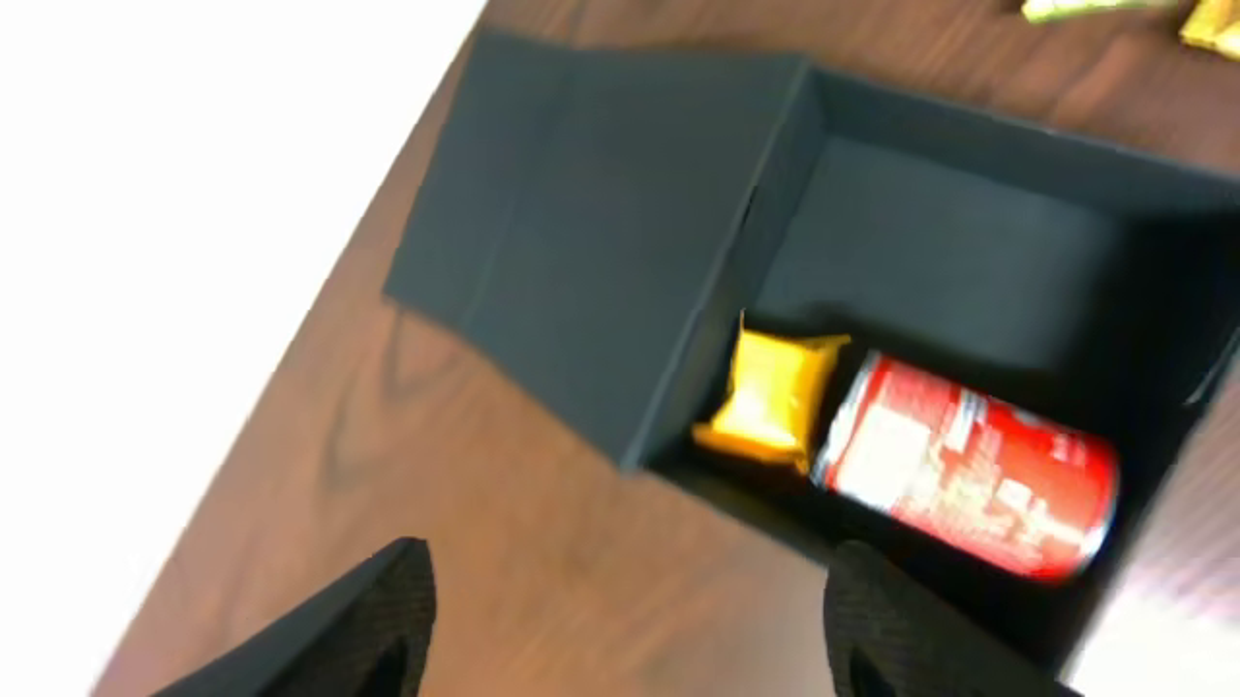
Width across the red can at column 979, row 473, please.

Approximately 6.0 centimeters.

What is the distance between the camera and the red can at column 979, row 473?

24.3 centimeters, roughly.

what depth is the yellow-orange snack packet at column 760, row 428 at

Roughly 32.1 centimeters from the viewpoint.

